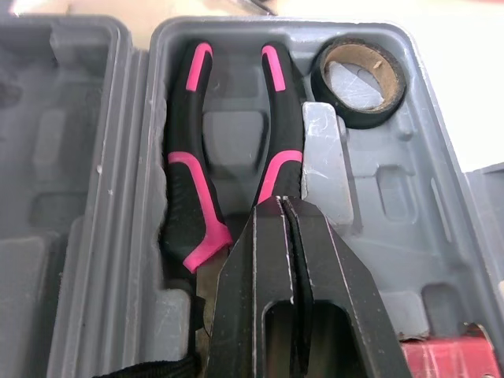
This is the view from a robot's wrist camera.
Query: If this photo were rotated 180 degrees, would the tape roll end up right of centre?
Result: No
Query: Moving sideways at a steady speed, the tape roll would exit the picture slowest by heading which way, right or left?
Result: Left
